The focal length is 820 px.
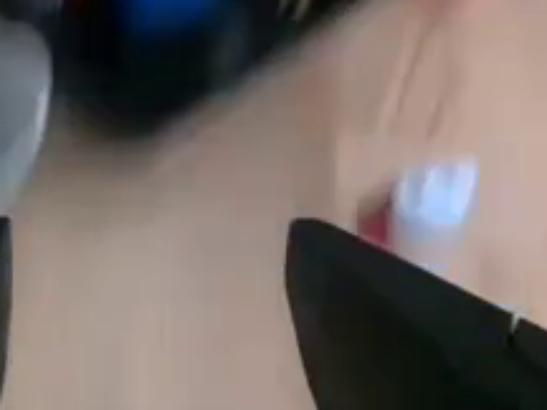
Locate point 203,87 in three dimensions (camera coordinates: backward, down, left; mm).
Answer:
(-257, -37, 22)

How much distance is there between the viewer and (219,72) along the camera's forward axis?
0.867 ft

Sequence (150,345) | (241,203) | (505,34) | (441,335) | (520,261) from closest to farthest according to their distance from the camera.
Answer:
(441,335) → (150,345) → (241,203) → (520,261) → (505,34)

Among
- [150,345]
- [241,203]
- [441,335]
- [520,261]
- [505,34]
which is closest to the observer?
[441,335]

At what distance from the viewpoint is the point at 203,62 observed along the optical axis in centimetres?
26.1

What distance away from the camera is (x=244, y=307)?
261 mm

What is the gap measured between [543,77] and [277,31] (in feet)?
0.34

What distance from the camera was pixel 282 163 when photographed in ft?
0.92

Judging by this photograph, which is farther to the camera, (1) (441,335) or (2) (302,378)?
(2) (302,378)

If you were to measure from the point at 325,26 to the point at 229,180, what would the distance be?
0.189 feet

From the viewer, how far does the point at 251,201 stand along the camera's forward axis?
273 mm

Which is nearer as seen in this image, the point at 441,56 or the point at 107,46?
the point at 107,46

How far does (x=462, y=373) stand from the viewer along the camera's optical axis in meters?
0.07

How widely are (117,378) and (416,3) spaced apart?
0.18 m

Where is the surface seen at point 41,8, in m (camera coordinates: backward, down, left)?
(-0.245, -0.061, 0.072)

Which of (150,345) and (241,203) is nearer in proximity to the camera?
(150,345)

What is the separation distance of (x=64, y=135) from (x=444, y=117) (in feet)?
0.44

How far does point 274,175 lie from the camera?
27.8 centimetres

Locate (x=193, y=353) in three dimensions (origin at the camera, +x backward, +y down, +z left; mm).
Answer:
(-252, 44, 25)

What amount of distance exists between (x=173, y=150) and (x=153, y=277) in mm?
43

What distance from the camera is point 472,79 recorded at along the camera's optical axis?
0.32m

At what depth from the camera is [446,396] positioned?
0.251 ft
